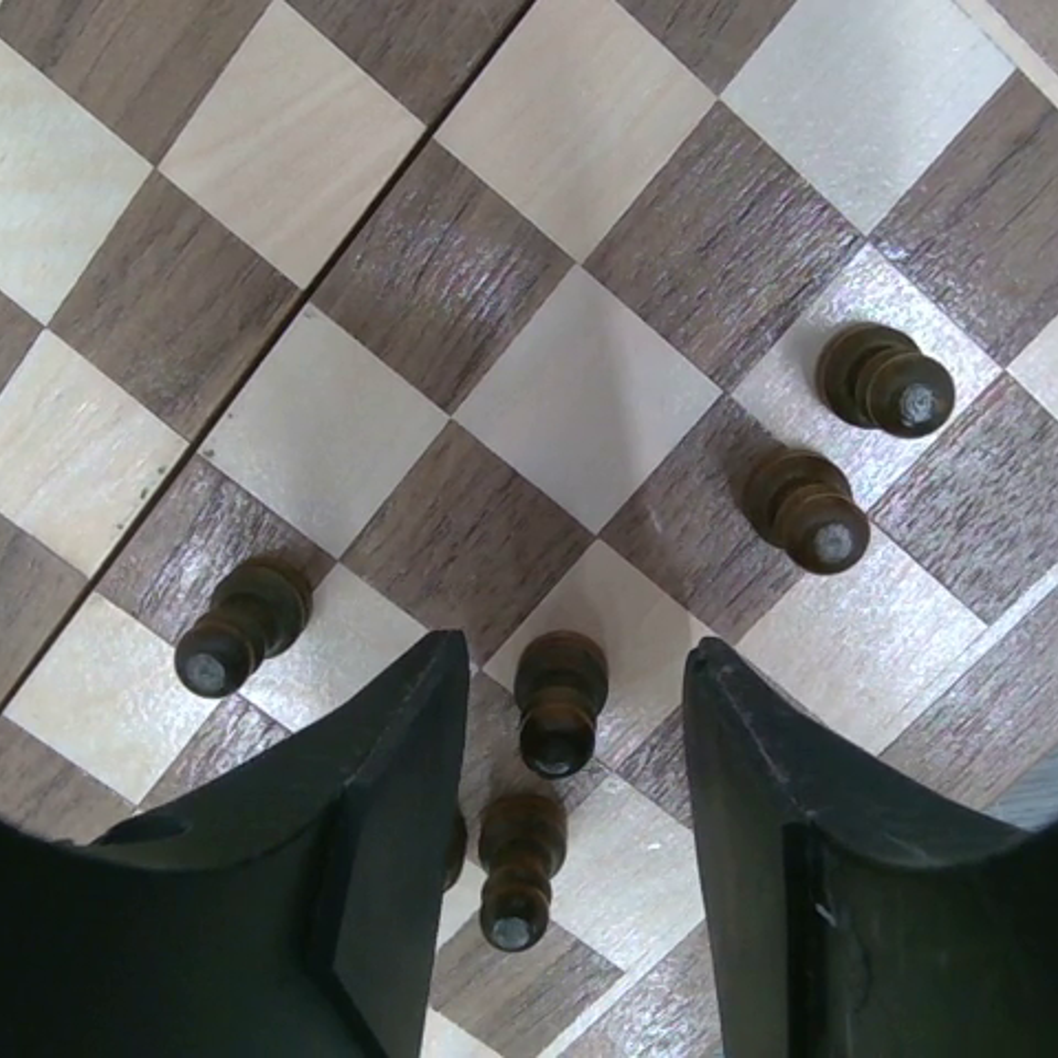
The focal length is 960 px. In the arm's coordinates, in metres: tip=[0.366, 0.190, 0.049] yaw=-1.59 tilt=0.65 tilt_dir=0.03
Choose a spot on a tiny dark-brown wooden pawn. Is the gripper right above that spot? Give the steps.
Tiny dark-brown wooden pawn: pixel (525, 816)
Spot straight below the gripper: (568, 656)
Gap right in the picture ≈ -0.007 m
Gap up in the picture ≈ -0.030 m
Picture right, in the arm's axes = (cos(yaw), sin(yaw)) = (cos(-1.59), sin(-1.59)) = (-0.019, -1.000)
Picture up, in the arm's axes = (-sin(yaw), cos(yaw)) = (1.000, -0.019)
Move = gap right × picture right + gap up × picture up = -0.007 × (-0.019, -1.000) + (-0.030) × (1.000, -0.019) = (-0.030, 0.008) m
Goal = tip + move = (0.366, 0.190) + (-0.030, 0.008) = (0.336, 0.198) m
Distance to move = √((-0.030)² + 0.008²) = 0.031 m
Lined up (within 0.02 m)? 0.031 ≥ 0.02, so no
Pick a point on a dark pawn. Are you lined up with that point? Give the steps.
Dark pawn: pixel (252, 622)
Spot straight below the gripper: (568, 656)
Gap right in the picture ≈ -0.046 m
Gap up in the picture ≈ 0.008 m
Picture right, in the arm's axes = (cos(yaw), sin(yaw)) = (cos(-1.59), sin(-1.59)) = (-0.019, -1.000)
Picture up, in the arm's axes = (-sin(yaw), cos(yaw)) = (1.000, -0.019)
Move = gap right × picture right + gap up × picture up = -0.046 × (-0.019, -1.000) + 0.008 × (1.000, -0.019) = (0.009, 0.046) m
Goal = tip + move = (0.366, 0.190) + (0.009, 0.046) = (0.375, 0.236) m
Distance to move = √(0.009² + 0.046²) = 0.047 m
Lined up (within 0.02 m)? 0.047 ≥ 0.02, so no
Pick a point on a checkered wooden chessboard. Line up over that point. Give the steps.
Checkered wooden chessboard: pixel (349, 285)
Spot straight below the gripper: (568, 656)
Gap right in the picture ≈ -0.033 m
Gap up in the picture ≈ 0.056 m
Picture right, in the arm's axes = (cos(yaw), sin(yaw)) = (cos(-1.59), sin(-1.59)) = (-0.019, -1.000)
Picture up, in the arm's axes = (-sin(yaw), cos(yaw)) = (1.000, -0.019)
Move = gap right × picture right + gap up × picture up = -0.033 × (-0.019, -1.000) + 0.056 × (1.000, -0.019) = (0.057, 0.032) m
Goal = tip + move = (0.366, 0.190) + (0.057, 0.032) = (0.423, 0.222) m
Distance to move = √(0.057² + 0.032²) = 0.065 m
Lined up already (within 0.02 m)? 0.065 ≥ 0.02, so no
